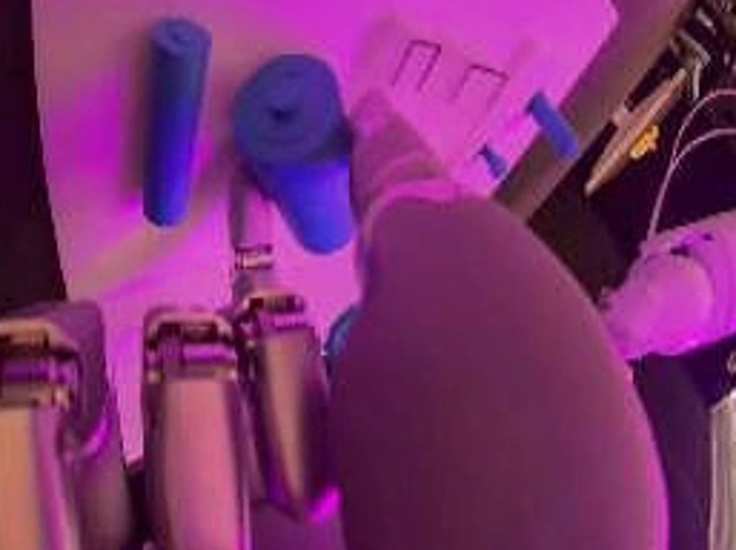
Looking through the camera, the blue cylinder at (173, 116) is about nine centimetres away.
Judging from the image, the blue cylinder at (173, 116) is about five centimetres long.
